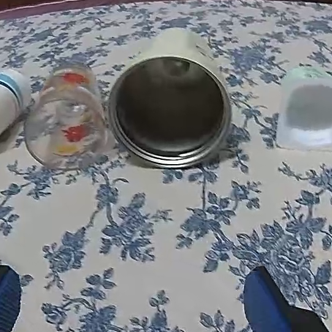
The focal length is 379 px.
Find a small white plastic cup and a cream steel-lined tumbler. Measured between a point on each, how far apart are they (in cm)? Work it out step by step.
Small white plastic cup: pixel (311, 109), depth ≈ 27.6 cm
Cream steel-lined tumbler: pixel (170, 104), depth ≈ 29.8 cm
Difference in the image plane ≈ 11.3 cm
Depth difference = 29.8 - 27.6 = 2.2 cm
Total distance = √(difference in the image plane² + depth difference²) = √(11.3² + 2.2²) = 11.5 cm
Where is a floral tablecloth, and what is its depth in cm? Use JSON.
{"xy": [318, 229], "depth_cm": 22.9}
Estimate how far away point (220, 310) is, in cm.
19.8
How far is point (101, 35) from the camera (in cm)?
56.2
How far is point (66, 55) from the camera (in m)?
0.51
